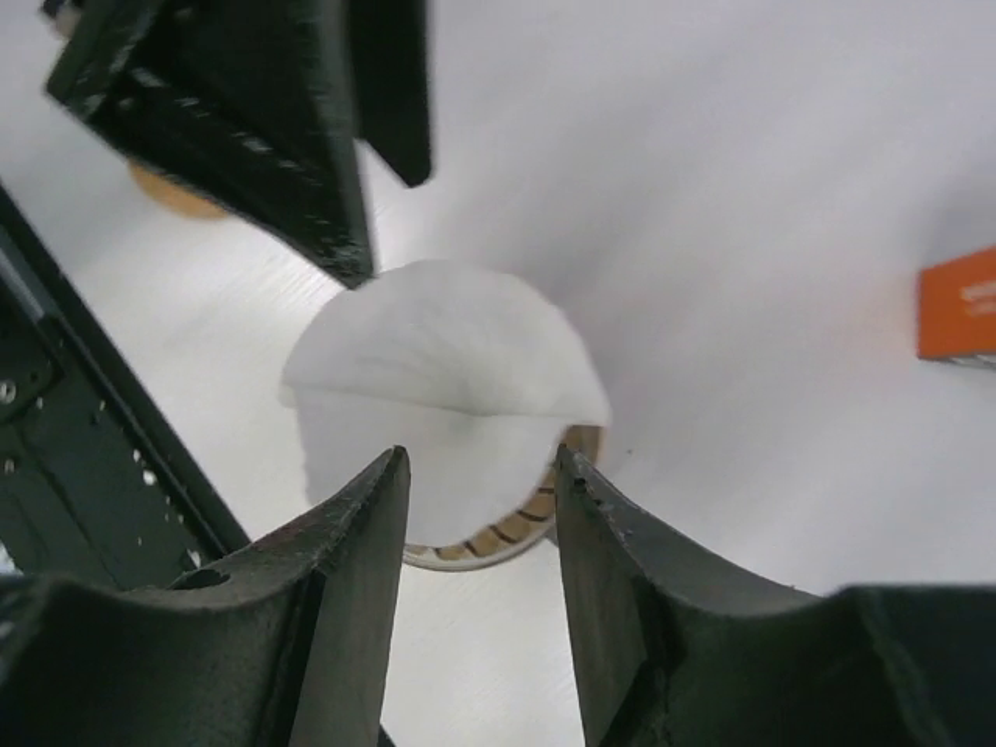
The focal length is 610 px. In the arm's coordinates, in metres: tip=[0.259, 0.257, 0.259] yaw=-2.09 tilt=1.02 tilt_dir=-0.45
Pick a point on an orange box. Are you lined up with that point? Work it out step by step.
Orange box: at (959, 287)
Spot straight below the gripper: (509, 464)
Offset right in the image: about 0.235 m
Offset up in the image: about 0.097 m
Image right, in the arm's axes = (cos(yaw), sin(yaw)) = (cos(-2.09), sin(-2.09)) = (-0.496, -0.868)
Image up, in the arm's axes = (-sin(yaw), cos(yaw)) = (0.868, -0.496)
Move = offset right * image right + offset up * image up = 0.235 * (-0.496, -0.868) + 0.097 * (0.868, -0.496) = (-0.032, -0.252) m
Goal = tip + move = (0.259, 0.257) + (-0.032, -0.252) = (0.227, 0.005) m
Length of the move = sqrt((-0.032)^2 + (-0.252)^2) = 0.254 m
Lined up (within 0.02 m)? 0.254 >= 0.02, so no
